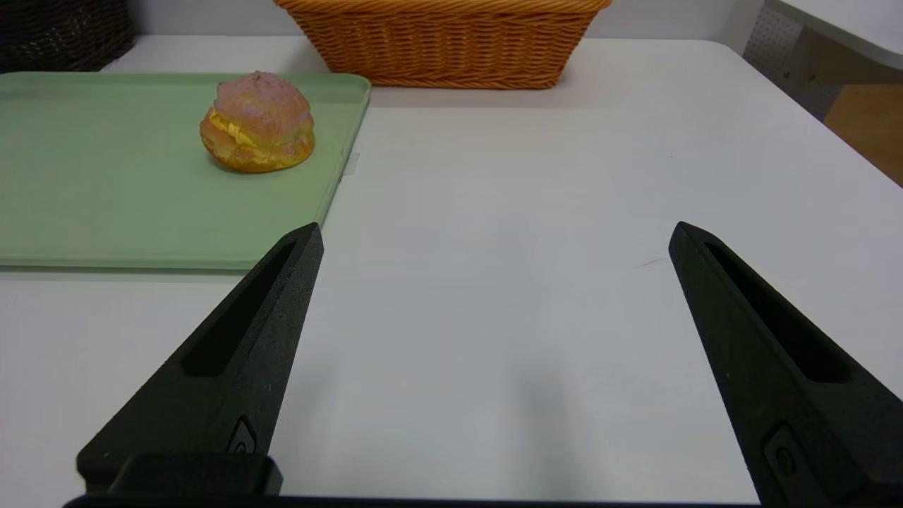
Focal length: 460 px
Horizontal move in the image needed to bring the green tray at pixel x=120, y=200 to the round bun: right.
Vertical direction in the photo, the green tray at pixel x=120, y=200 to the round bun: up.
